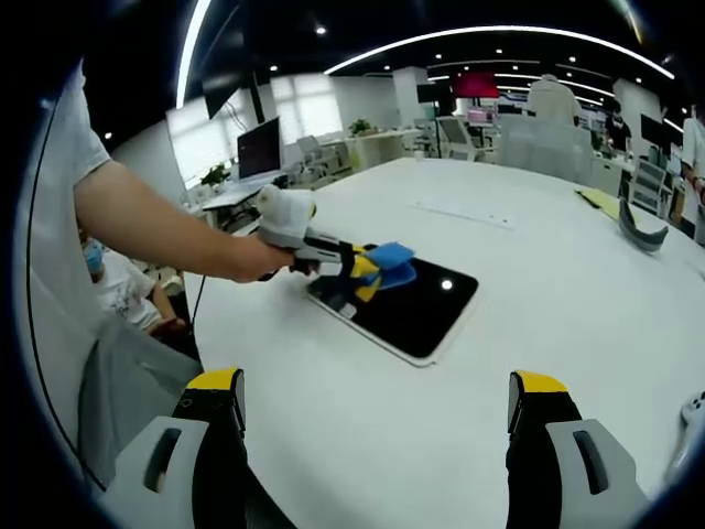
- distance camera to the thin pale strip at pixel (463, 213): 19.7 inches
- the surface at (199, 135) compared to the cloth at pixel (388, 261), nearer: the cloth at pixel (388, 261)
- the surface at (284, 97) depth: 140.5 inches
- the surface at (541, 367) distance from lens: 7.2 inches
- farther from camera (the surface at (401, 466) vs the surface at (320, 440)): the surface at (320, 440)
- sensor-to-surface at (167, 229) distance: 7.4 inches
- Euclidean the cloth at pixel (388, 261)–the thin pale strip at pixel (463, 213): 10.9 inches
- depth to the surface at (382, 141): 141.7 inches
